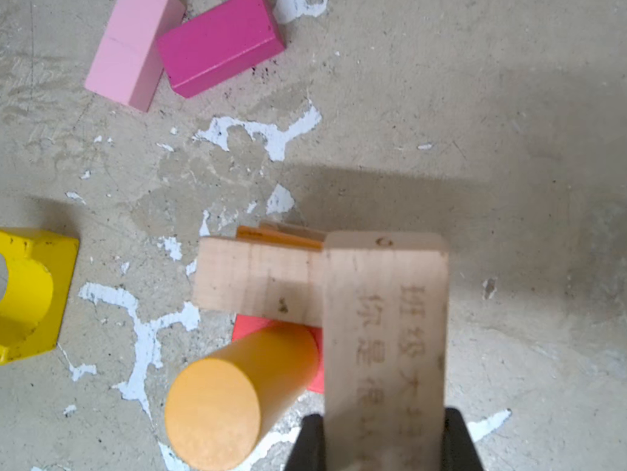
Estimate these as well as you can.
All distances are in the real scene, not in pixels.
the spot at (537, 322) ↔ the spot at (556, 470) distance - 61 mm
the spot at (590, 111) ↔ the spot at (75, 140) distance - 273 mm
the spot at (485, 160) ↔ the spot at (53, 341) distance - 244 mm
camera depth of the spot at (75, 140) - 252 mm
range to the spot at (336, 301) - 73 mm
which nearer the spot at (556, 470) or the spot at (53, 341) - The spot at (556, 470)
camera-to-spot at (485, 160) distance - 185 mm
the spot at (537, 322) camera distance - 178 mm
